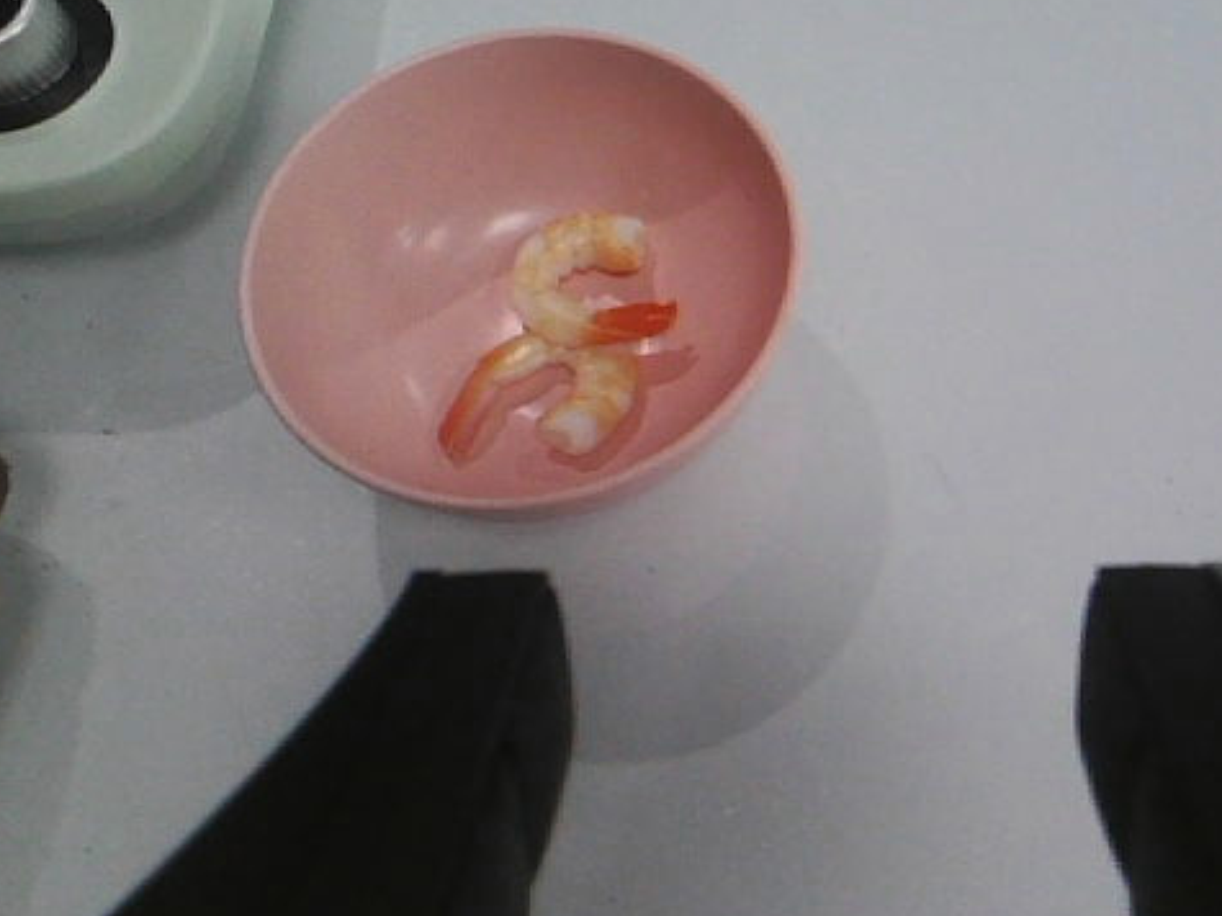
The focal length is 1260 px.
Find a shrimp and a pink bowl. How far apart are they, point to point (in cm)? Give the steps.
Shrimp: pixel (582, 240), depth ≈ 35.8 cm
Pink bowl: pixel (394, 219), depth ≈ 34.4 cm
Offset in the image plane ≈ 4.9 cm
Depth offset = 35.8 - 34.4 = 1.4 cm
Total distance = √(offset in the image plane² + depth offset²) = √(4.9² + 1.4²) = 5.1 cm
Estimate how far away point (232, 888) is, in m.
0.079
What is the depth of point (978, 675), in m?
0.322
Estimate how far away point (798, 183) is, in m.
0.389
